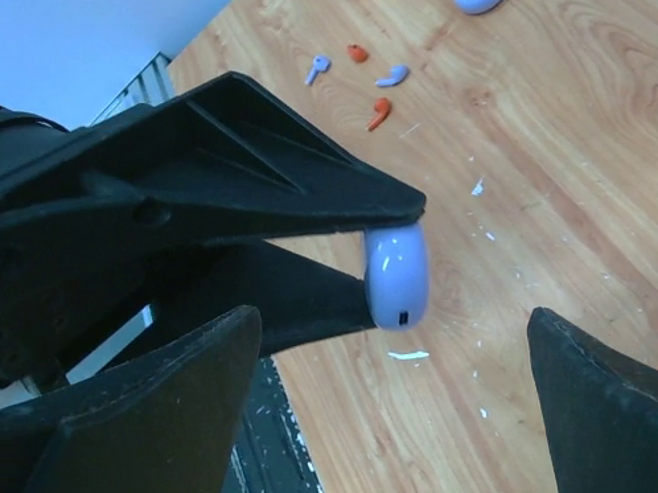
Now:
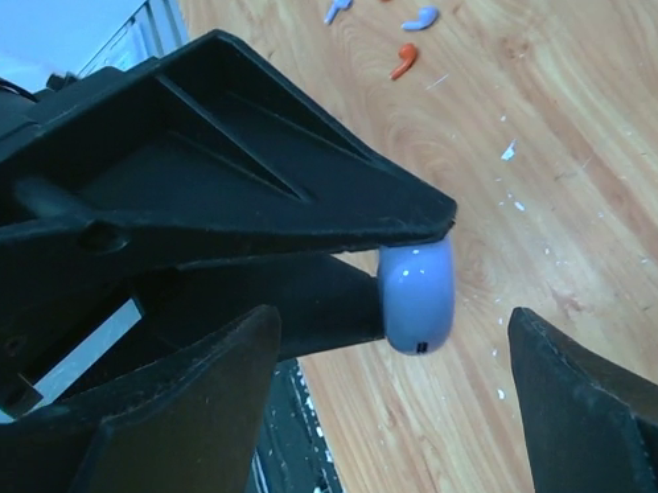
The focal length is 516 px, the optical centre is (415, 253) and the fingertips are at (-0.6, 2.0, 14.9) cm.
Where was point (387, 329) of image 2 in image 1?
[373, 305]
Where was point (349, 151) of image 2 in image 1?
[338, 159]
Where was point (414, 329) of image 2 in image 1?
[395, 301]
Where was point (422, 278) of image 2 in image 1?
[400, 262]
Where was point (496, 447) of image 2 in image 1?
[482, 466]
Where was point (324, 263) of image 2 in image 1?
[315, 270]
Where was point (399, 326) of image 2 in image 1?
[382, 299]
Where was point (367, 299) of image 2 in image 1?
[355, 295]
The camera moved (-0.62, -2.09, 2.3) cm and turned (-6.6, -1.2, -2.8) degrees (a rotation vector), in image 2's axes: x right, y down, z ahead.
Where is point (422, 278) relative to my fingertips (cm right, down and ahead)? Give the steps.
Same point in image 1: (400, 262)
Lens distortion: small
Without the rotation = (400, 262) rotated by (6.6, 1.2, 2.8) degrees = (412, 202)
Parallax in y = 202 - 278 = -76 px
Pixels from centre = 202 - 253 = -51 px
Depth = (focal length · move down - pixels from centre · move ahead) / parallax = (516 · (-2.09) - (-51) · 2.3) / (-76) = (-1078.44 - (-117.3)) / (-76) = -961.14 / (-76) = 12.6 cm
Right of the camera = (x - centre x) · depth / focal length = (422 - 415) · 12.6 / 516 = 0.2 cm
Down from the camera = (y - centre y) · depth / focal length = (278 - 253) · 12.6 / 516 = 0.6 cm
Offset = (right, down, depth) - fingertips = (0.2, 0.6, 12.6) - (-0.6, 2.0, 14.9) = (0.8, -1.4, -2.3) cm
Between the fingers? no
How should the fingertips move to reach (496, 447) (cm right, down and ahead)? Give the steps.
Same point in image 1: (482, 466)
Lens distortion: small
Without the rotation = (482, 466) rotated by (6.6, 1.2, 2.8) degrees = (481, 403)
Parallax in y = 403 - 447 = -44 px
Pixels from centre = 403 - 253 = 150 px
Depth = (focal length · move down - pixels from centre · move ahead) / parallax = (516 · (-2.09) - 150 · 2.3) / (-44) = (-1078.44 - 345) / (-44) = -1423.44 / (-44) = 32.4 cm
Right of the camera = (x - centre x) · depth / focal length = (496 - 415) · 32.4 / 516 = 5.1 cm
Down from the camera = (y - centre y) · depth / focal length = (447 - 253) · 32.4 / 516 = 12.2 cm
Offset = (right, down, depth) - fingertips = (5.1, 12.2, 32.4) - (-0.6, 2.0, 14.9) = (5.7, 10.2, 17.5) cm
Between the fingers? no
